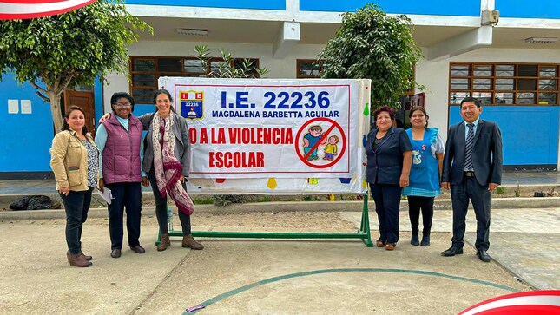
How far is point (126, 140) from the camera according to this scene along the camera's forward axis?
424 centimetres

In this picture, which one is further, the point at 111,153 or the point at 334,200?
the point at 334,200

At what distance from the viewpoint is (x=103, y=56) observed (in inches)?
252

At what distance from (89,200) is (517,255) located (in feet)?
16.0

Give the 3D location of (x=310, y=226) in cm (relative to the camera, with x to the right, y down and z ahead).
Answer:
(48, 108, 610)

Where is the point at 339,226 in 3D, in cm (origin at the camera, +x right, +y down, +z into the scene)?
(91, 107, 600)

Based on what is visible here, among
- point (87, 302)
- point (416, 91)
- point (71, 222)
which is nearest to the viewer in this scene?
point (87, 302)

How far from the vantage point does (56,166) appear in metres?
3.72

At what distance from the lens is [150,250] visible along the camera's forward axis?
4629 millimetres

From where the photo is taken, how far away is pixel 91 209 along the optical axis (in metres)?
6.65

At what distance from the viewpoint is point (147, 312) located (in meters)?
3.03

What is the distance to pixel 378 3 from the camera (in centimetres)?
905

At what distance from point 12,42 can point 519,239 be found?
7.64 m

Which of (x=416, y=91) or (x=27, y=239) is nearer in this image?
(x=27, y=239)

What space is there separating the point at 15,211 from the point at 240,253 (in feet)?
14.8

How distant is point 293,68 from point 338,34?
3.05m

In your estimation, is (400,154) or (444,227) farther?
(444,227)

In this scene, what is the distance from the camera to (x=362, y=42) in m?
7.07

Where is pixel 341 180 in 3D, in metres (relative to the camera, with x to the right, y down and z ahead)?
(0.78, 0.28, 4.89)

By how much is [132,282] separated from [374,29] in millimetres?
5927

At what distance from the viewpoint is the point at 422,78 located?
10914mm

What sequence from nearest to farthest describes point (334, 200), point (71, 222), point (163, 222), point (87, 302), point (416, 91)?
1. point (87, 302)
2. point (71, 222)
3. point (163, 222)
4. point (334, 200)
5. point (416, 91)

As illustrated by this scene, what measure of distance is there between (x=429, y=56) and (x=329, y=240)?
781 centimetres
